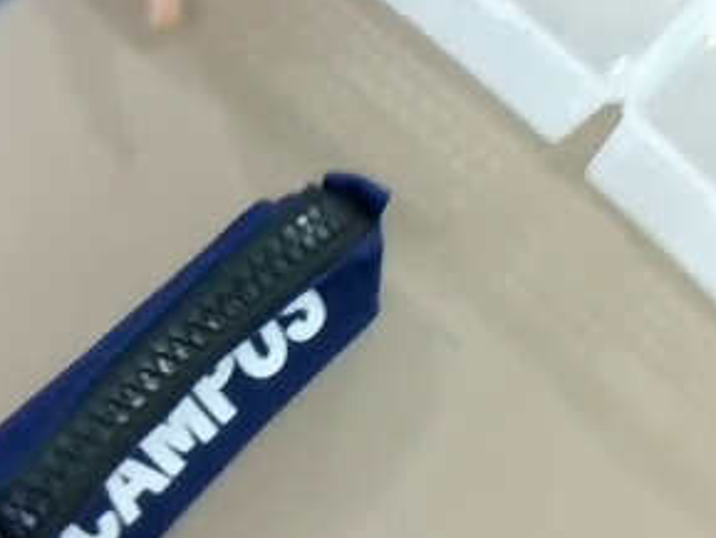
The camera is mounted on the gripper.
Report the depth value at the surface at (313, 211).
[A] 0.726 metres [B] 1.556 metres [C] 3.331 metres [D] 0.339 metres
=> D
If I'm looking through this camera, how far away is the surface at (429, 536)?
[A] 0.211 metres [B] 0.392 metres
=> B
what depth is the surface at (479, 246) at
[A] 0.839 metres [B] 0.443 metres
=> B
What depth would a depth sensor at the camera report for the surface at (107, 68)?
[A] 0.437 metres [B] 0.708 metres
=> A
Give me the range from the camera to the surface at (73, 11).
[A] 0.098 metres [B] 0.209 metres [C] 0.444 metres
=> C
Is the surface at (526, 328) less than 0.3 metres from the camera?
[A] No [B] Yes
=> A
